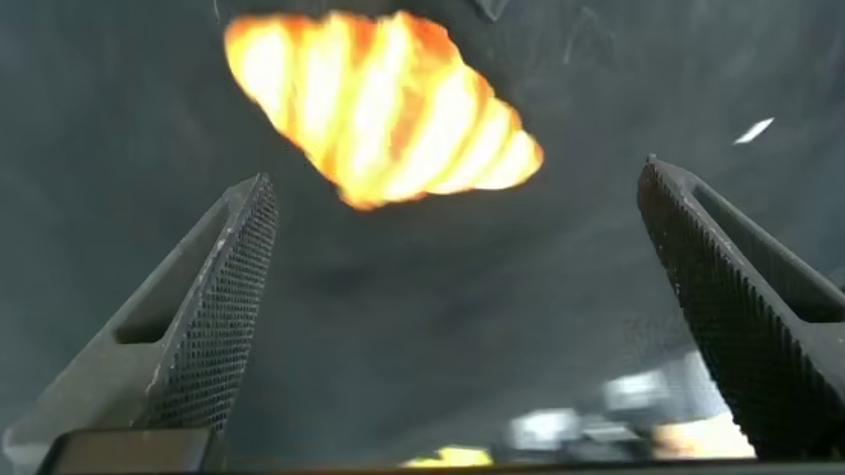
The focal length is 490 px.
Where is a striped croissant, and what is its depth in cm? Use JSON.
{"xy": [381, 101], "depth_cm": 19.0}
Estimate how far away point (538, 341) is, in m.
0.343
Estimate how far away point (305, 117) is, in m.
0.193
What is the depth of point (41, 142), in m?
0.188
